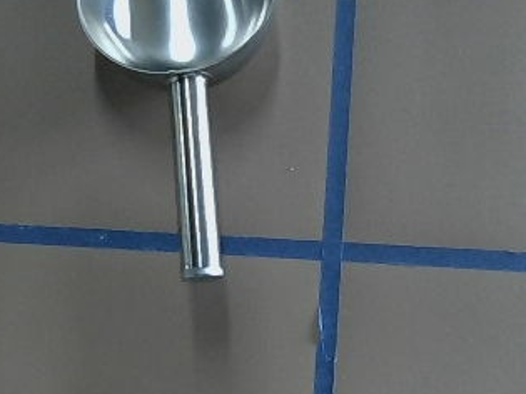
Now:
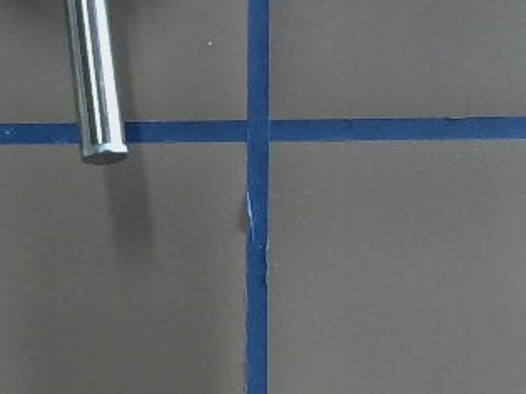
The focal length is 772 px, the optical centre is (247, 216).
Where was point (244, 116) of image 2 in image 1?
[320, 237]
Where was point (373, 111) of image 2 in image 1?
[438, 240]
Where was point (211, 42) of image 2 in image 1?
[293, 168]
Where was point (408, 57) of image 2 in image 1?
[472, 193]
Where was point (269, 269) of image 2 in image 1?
[336, 380]
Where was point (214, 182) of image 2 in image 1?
[289, 296]
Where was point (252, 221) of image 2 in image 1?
[323, 334]
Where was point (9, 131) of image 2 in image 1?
[103, 236]
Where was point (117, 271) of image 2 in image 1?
[195, 372]
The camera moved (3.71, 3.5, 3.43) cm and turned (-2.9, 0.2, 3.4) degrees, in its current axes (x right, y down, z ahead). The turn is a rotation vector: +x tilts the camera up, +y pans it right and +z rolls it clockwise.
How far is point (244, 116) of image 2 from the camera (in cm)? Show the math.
In image 1: (320, 237)
Lens distortion: small
Corrected for the turn = (320, 237) rotated by (2.9, -0.2, -3.4) degrees = (317, 194)
Shift in y = 194 - 116 = 78 px
Pixels from centre = 194 - 216 = -22 px
Depth = (focal length * move down - pixels from centre * move ahead) / shift = (772 * 3.5 - (-22) * 3.43) / 78 = (2702 - (-75.46)) / 78 = 2777.46 / 78 = 35.6 cm
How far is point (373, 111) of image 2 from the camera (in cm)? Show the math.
In image 1: (438, 240)
Lens distortion: small
Corrected for the turn = (438, 240) rotated by (2.9, -0.2, -3.4) degrees = (435, 190)
Shift in y = 190 - 111 = 79 px
Pixels from centre = 190 - 216 = -26 px
Depth = (focal length * move down - pixels from centre * move ahead) / shift = (772 * 3.5 - (-26) * 3.43) / 79 = (2702 - (-89.18)) / 79 = 2791.18 / 79 = 35.3 cm
